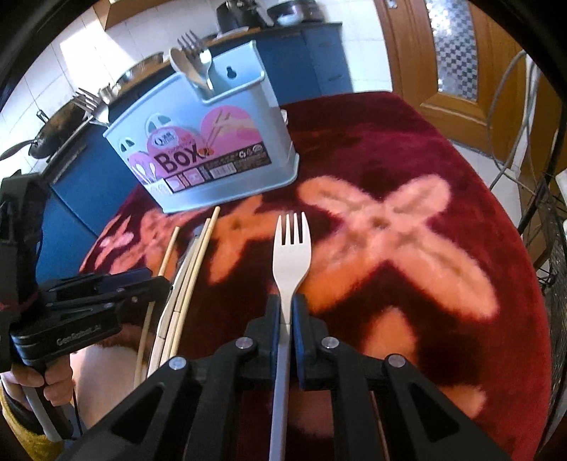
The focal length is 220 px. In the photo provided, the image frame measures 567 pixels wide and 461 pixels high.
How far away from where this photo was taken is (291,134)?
27.5cm

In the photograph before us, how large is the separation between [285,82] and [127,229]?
0.939m

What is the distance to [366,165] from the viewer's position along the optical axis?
7.50 inches

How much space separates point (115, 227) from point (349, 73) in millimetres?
1553

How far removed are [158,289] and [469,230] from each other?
245mm

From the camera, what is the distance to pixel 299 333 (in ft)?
0.283

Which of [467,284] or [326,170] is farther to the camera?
[326,170]

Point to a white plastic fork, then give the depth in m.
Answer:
[291,248], 0.144 m

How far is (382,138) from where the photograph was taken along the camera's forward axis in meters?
0.212

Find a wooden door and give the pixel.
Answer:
(457, 53)

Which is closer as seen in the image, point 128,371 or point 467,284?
point 467,284

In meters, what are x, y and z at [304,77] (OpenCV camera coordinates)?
(0.106, -0.859, 0.859)

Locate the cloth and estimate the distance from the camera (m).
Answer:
[408, 220], 0.136 m

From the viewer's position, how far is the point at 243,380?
0.065 m

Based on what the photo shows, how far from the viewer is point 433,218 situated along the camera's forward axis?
0.130 metres

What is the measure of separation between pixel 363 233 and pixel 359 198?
39 mm

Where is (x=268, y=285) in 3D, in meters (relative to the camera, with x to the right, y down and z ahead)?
(-0.010, 0.025, 0.136)

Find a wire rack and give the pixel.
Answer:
(546, 220)

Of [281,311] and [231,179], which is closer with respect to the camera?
[281,311]

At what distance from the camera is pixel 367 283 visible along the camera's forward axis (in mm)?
116

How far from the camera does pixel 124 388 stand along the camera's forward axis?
0.114 meters
